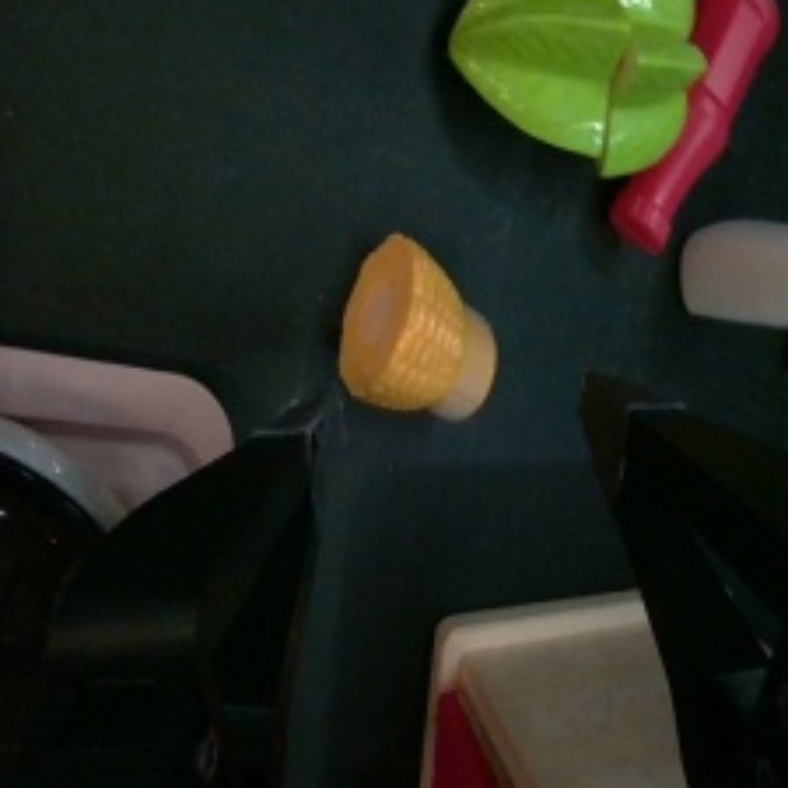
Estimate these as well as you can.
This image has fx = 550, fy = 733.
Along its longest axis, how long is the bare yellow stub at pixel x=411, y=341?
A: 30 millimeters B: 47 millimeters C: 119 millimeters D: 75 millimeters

B

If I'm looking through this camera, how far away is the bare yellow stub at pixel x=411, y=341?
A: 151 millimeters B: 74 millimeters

A

